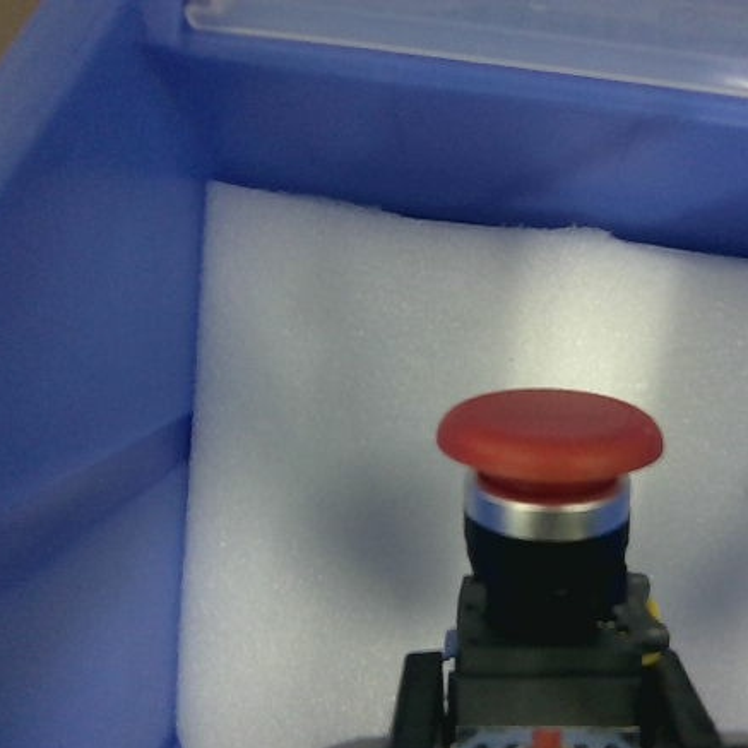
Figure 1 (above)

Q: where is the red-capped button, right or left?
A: right
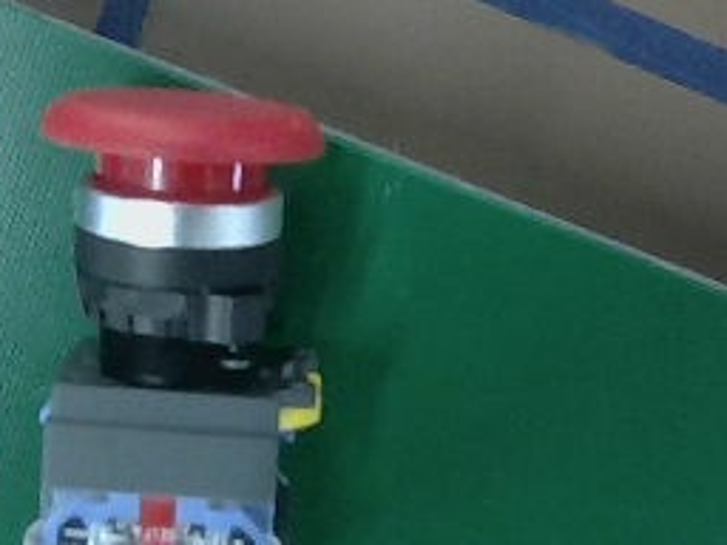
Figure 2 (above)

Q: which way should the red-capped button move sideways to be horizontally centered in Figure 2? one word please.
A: right
